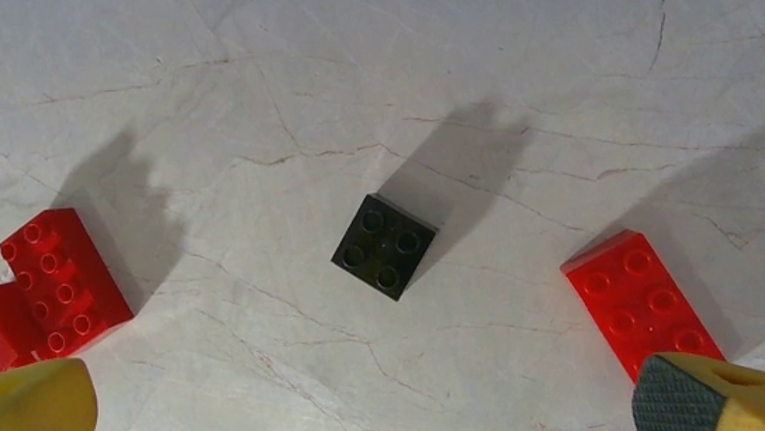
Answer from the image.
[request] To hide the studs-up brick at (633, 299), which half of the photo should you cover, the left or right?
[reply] right
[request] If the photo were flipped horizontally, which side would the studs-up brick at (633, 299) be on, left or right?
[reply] left
